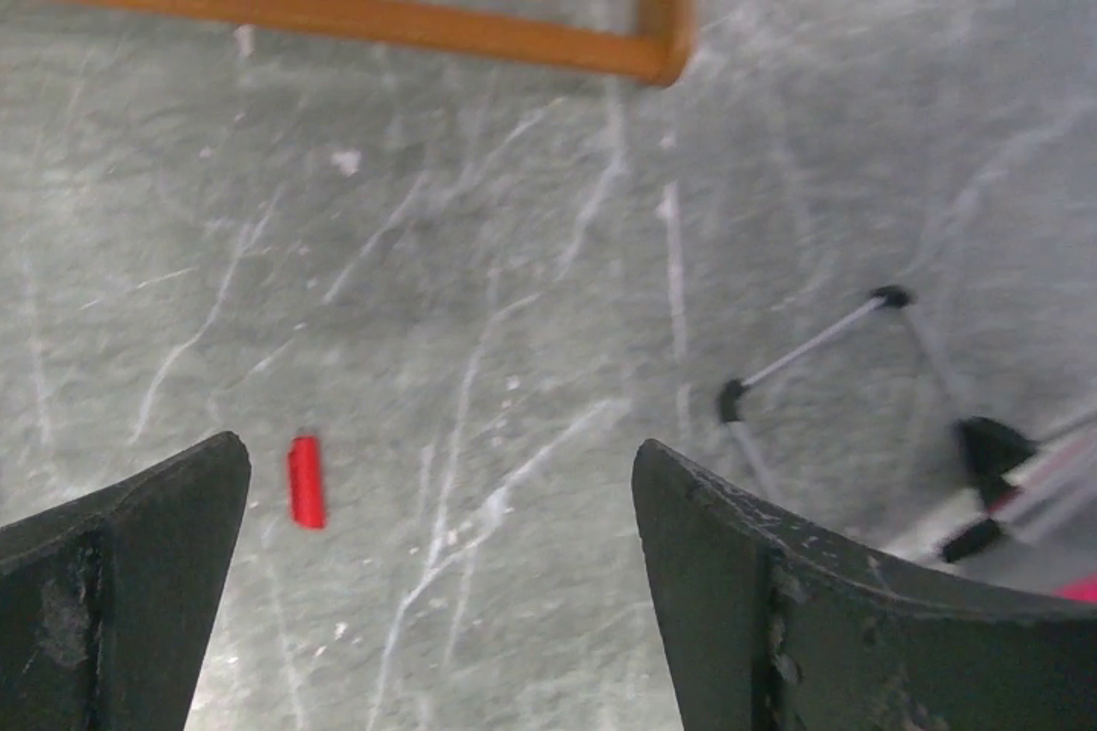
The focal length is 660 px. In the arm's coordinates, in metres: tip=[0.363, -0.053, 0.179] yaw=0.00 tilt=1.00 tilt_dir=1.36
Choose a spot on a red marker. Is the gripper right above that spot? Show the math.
Red marker: pixel (302, 457)
Where the gripper would land: (340, 432)
Offset right in the image: about -0.018 m
Offset up in the image: about -0.011 m
Image right, in the arm's axes = (cos(yaw), sin(yaw)) = (cos(0.00), sin(0.00)) = (1.000, 0.000)
Image up, in the arm's axes = (-sin(yaw), cos(yaw)) = (0.000, 1.000)
Move = offset right * image right + offset up * image up = -0.018 * (1.000, 0.000) + (-0.011) * (0.000, 1.000) = (-0.018, -0.011) m
Target = tip + move = (0.363, -0.053) + (-0.018, -0.011) = (0.345, -0.064) m
Length of the move = sqrt((-0.018)^2 + (-0.011)^2) = 0.021 m
Lined up (within 0.02 m)? 0.021 >= 0.02, so no
